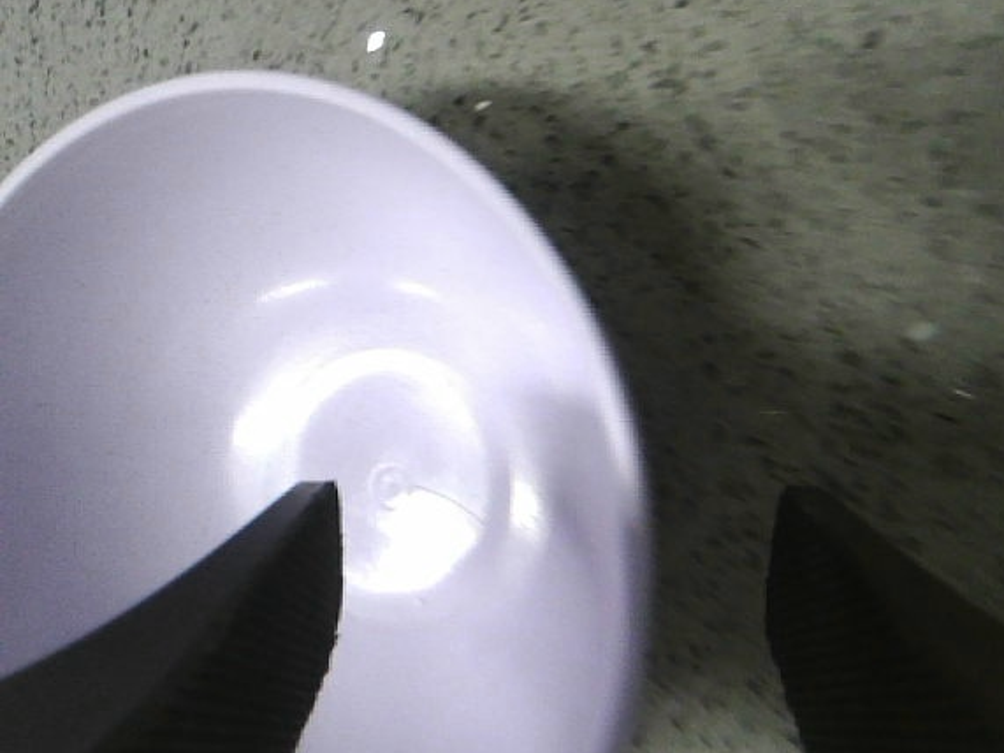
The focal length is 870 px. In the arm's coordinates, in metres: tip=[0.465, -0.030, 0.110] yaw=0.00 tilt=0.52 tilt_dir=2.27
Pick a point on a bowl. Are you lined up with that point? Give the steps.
Bowl: at (268, 287)
Where the gripper would land: (601, 522)
Gap right in the picture ≈ -0.073 m
Gap up in the picture ≈ 0.038 m
Picture right, in the arm's axes = (cos(yaw), sin(yaw)) = (cos(0.00), sin(0.00)) = (1.000, 0.000)
Picture up, in the arm's axes = (-sin(yaw), cos(yaw)) = (0.000, 1.000)
Move = gap right × picture right + gap up × picture up = -0.073 × (1.000, 0.000) + 0.038 × (0.000, 1.000) = (-0.073, 0.038) m
New position = tip + move = (0.465, -0.030) + (-0.073, 0.038) = (0.392, 0.008) m
Distance to move = √((-0.073)² + 0.038²) = 0.082 m
Lined up (within 0.02 m)? 0.082 ≥ 0.02, so no
